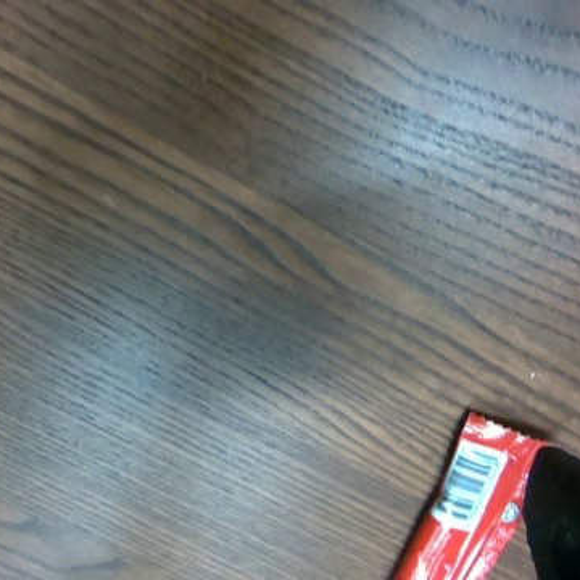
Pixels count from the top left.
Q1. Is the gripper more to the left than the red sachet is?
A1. Yes

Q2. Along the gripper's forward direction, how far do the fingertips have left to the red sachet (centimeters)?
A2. 6.5 cm in the pointing direction.

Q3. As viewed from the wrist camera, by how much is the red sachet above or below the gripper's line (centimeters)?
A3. Move 9.0 cm down.

